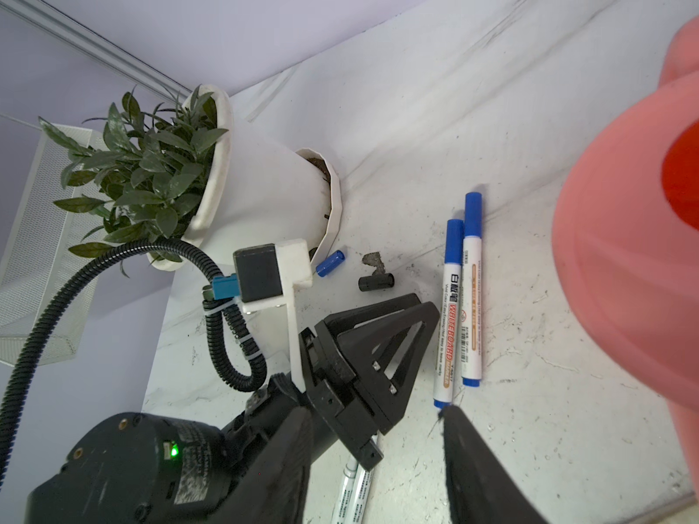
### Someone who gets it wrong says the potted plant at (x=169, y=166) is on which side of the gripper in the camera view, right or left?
right

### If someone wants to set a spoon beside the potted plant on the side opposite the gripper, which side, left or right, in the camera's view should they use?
left

